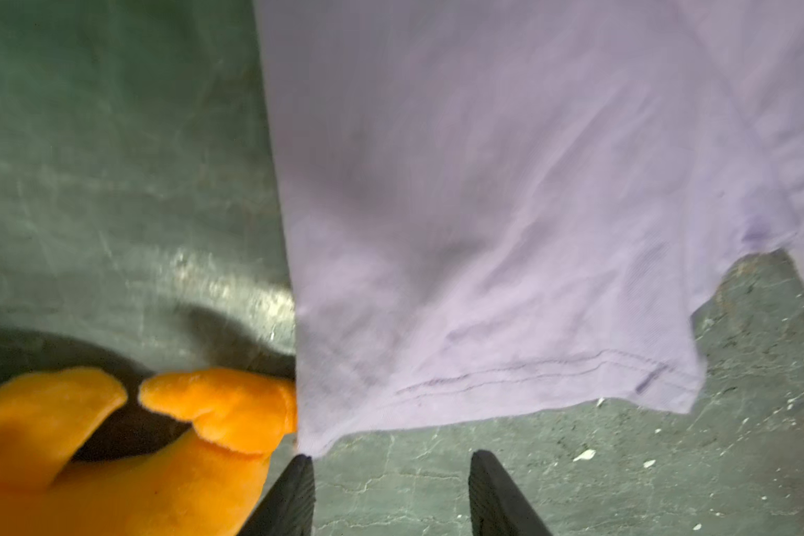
How far is the orange plush dolphin from where the fingertips are?
A: 2.0 in
B: 4.3 in
B: 4.3 in

In this picture, the lilac cloth at pixel [541, 146] is left of the gripper or right?
A: right
B: left
A: right

Find the depth of the lilac cloth at pixel [541, 146].
A: 6.6 in
B: 9.2 in
C: 3.3 in
D: 4.7 in
D: 4.7 in

How much up or down, in gripper terms, separates the jaws' aim from the lilac cloth at pixel [541, 146]?
A: down: 2.9 in
B: up: 2.9 in
B: up: 2.9 in

